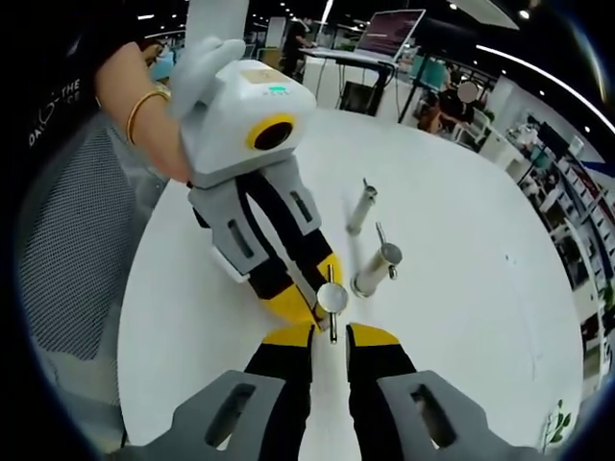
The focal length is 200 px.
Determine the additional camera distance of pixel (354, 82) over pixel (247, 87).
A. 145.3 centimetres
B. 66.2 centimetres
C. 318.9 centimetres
A.
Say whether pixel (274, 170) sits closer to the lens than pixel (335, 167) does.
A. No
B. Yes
B.
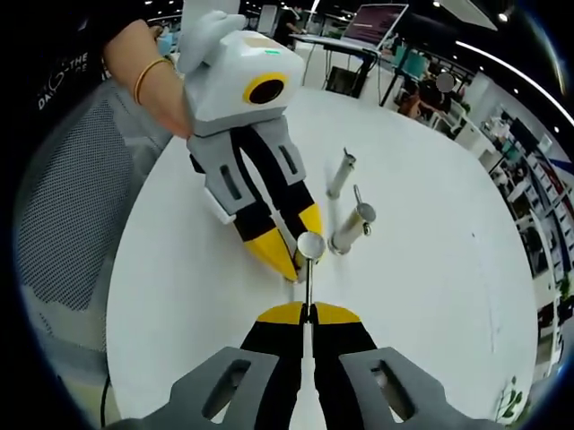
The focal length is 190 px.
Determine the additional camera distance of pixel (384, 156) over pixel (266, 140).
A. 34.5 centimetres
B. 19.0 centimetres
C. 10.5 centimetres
B.
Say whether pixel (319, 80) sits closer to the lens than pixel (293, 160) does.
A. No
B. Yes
A.
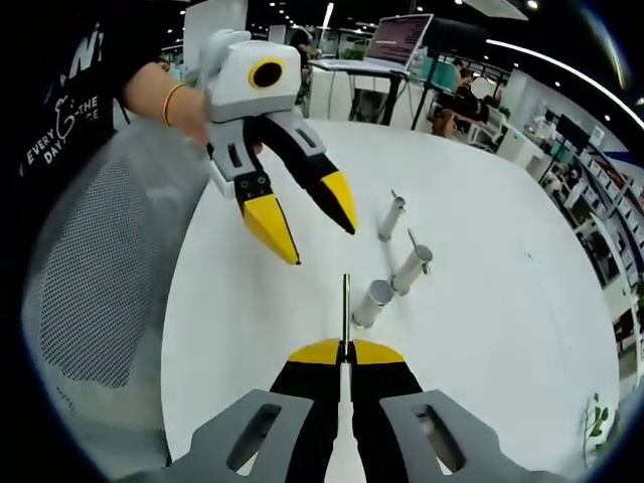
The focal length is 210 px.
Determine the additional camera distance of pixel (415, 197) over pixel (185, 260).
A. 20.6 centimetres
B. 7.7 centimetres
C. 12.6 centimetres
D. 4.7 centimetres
C.
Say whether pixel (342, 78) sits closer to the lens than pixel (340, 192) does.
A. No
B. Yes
A.
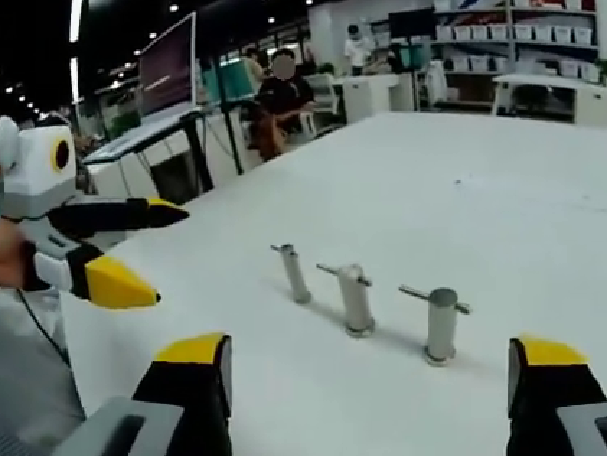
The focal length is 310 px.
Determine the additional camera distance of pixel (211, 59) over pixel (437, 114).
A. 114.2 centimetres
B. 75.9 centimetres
B.
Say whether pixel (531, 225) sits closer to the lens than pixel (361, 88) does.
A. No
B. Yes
B.
